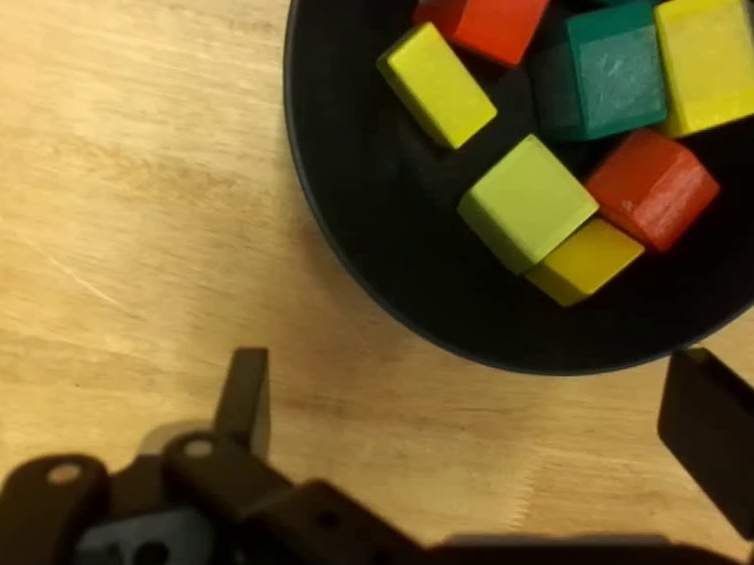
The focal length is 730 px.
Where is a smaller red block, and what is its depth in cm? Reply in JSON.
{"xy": [651, 188], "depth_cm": 23.5}
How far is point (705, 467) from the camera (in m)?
0.144
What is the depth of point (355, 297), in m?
0.281
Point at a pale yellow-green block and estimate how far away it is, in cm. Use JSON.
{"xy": [528, 204], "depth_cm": 24.3}
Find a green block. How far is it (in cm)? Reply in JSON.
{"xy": [614, 70], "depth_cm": 22.7}
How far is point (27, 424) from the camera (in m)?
0.283
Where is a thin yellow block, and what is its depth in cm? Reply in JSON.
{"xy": [438, 85], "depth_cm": 23.3}
